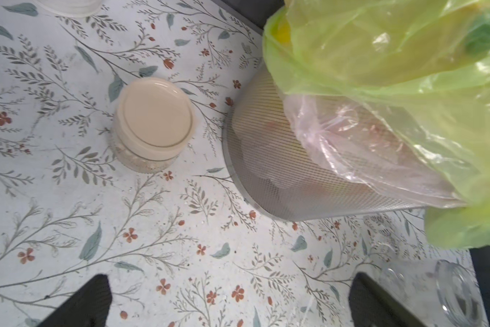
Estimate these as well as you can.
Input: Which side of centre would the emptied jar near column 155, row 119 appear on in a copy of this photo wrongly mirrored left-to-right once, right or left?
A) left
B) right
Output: B
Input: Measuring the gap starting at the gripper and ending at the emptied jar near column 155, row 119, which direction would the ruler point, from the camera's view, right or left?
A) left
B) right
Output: A
